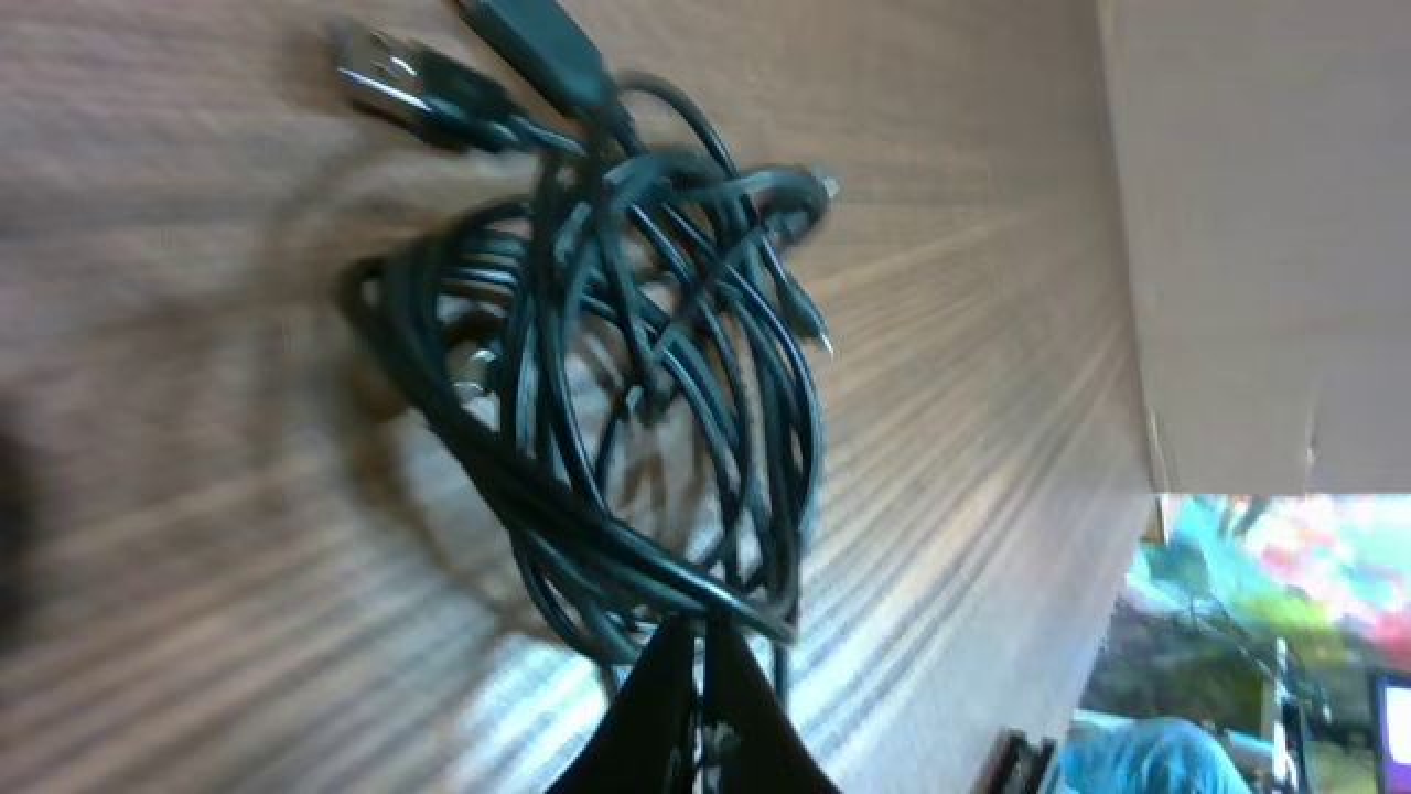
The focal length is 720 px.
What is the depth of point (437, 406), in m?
0.104
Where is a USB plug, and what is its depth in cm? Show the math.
Position in the image: (413, 87)
Endpoints: (408, 127), (444, 56)
Apparent size = √((444 − 408)² + (127 − 56)²) = 80 px
Actual size ≈ 1.4 cm
Distance from the camera = focal length × actual size ÷ apparent size = 720 × 1.4 ÷ 80 = 12.6 cm
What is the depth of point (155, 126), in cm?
9.5
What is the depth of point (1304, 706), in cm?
182.5
